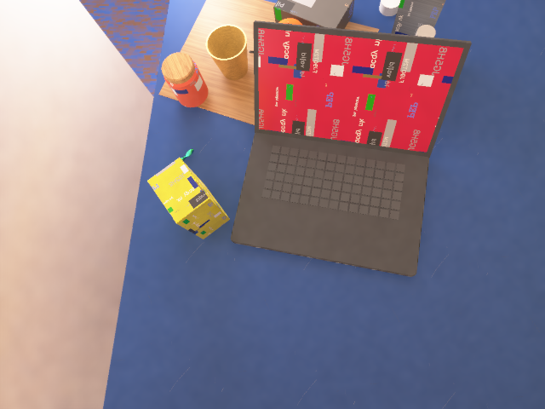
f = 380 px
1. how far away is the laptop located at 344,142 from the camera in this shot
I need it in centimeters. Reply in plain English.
Its depth is about 74.8 cm.
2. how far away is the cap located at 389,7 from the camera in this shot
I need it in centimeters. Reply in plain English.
Its depth is about 80.7 cm.
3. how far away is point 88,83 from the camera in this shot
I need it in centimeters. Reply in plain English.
Its depth is about 102.3 cm.
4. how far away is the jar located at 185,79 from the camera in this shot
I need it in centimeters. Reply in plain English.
Its depth is about 72.7 cm.
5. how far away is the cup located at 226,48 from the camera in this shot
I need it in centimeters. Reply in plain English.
Its depth is about 81.2 cm.
